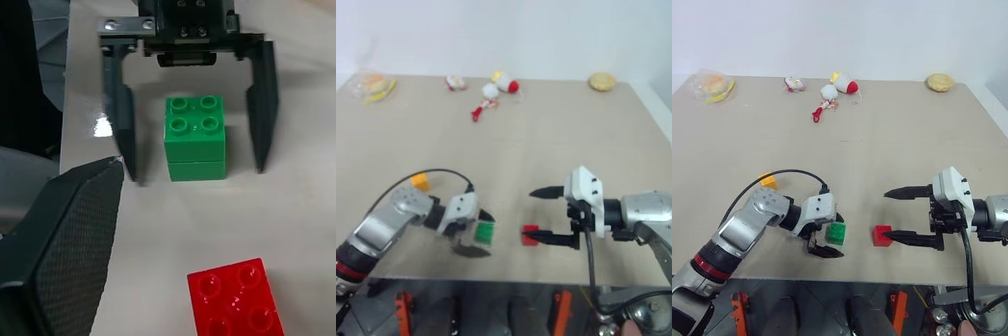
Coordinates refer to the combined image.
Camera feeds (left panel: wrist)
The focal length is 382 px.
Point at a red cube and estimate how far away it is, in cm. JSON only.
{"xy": [235, 309], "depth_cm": 13.6}
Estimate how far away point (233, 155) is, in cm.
22.1
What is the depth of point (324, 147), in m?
0.223
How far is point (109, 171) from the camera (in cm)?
8.9
